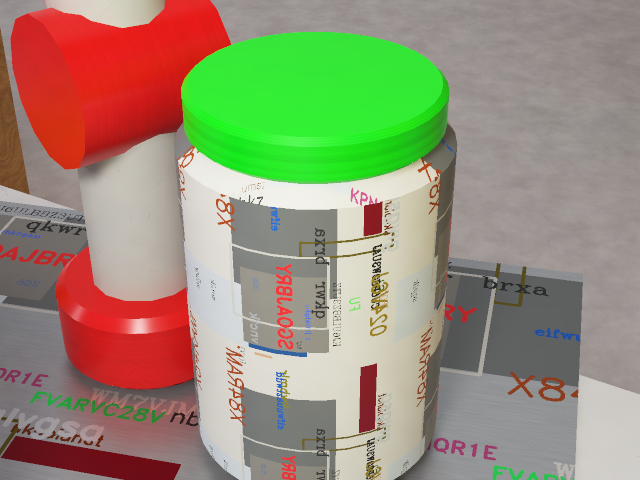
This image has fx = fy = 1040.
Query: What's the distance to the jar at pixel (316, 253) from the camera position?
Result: I'd say 303mm.
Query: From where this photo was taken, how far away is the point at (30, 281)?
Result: About 477mm from the camera.
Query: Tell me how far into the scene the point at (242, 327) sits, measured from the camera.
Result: The depth is 325mm.
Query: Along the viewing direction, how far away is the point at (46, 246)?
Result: Estimated at 502mm.
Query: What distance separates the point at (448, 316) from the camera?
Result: The camera is 454mm from the point at (448, 316).
